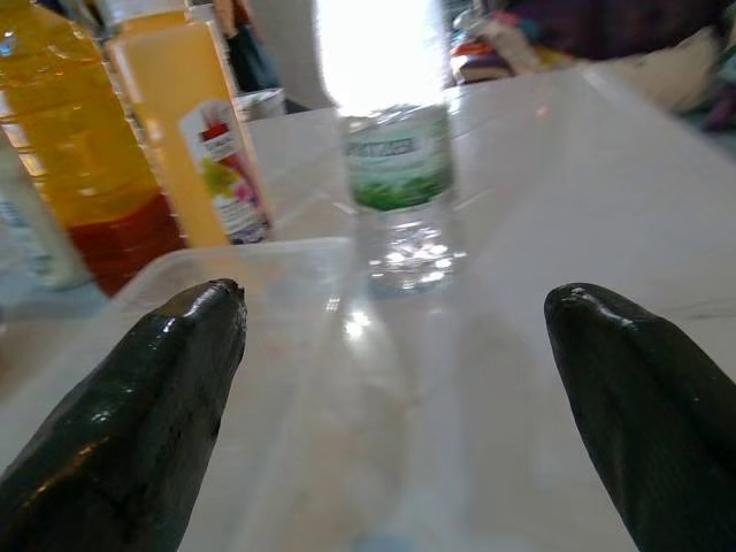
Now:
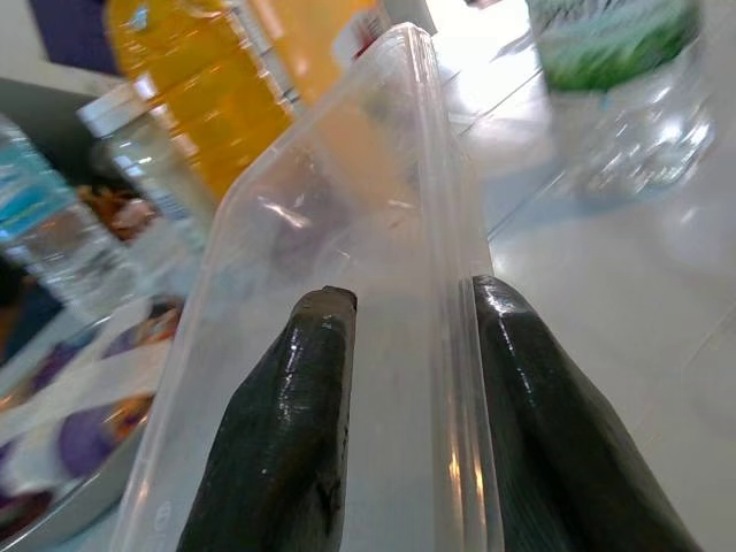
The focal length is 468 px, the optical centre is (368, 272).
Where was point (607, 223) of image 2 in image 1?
[375, 308]
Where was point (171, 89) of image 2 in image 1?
[28, 114]
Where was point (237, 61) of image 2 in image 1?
[100, 106]
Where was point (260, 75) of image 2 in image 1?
[123, 119]
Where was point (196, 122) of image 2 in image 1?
[48, 148]
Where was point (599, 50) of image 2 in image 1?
[380, 181]
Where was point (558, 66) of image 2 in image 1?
[355, 183]
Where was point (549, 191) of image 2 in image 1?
[347, 272]
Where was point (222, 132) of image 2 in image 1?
[72, 164]
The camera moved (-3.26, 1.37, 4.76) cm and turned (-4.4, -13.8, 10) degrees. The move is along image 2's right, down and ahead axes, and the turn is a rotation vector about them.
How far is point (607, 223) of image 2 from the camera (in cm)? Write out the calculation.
In image 1: (375, 308)
Lens distortion: small
Without the rotation = (375, 308) rotated by (4.4, 13.8, -10) degrees = (493, 261)
Parallax in x = 493 - 607 = -114 px
Pixels from centre = 493 - 368 = 125 px
Depth = (focal length × move right - pixels from centre × move ahead) / parallax = (468 × (-3.26) - 125 × 4.76) / (-114) = (-1525.68 - 595) / (-114) = -2120.68 / (-114) = 18.6 cm
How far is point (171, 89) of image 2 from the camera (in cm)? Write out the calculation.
In image 1: (28, 114)
Lens distortion: small
Without the rotation = (28, 114) rotated by (4.4, 13.8, -10) degrees = (150, 143)
Parallax in y = 143 - 89 = 54 px
Pixels from centre = 143 - 272 = -129 px
Depth = (focal length × move down - pixels from centre × move ahead) / parallax = (468 × 1.37 - (-129) × 4.76) / 54 = (641.16 - (-614.04)) / 54 = 1255.2 / 54 = 23.2 cm
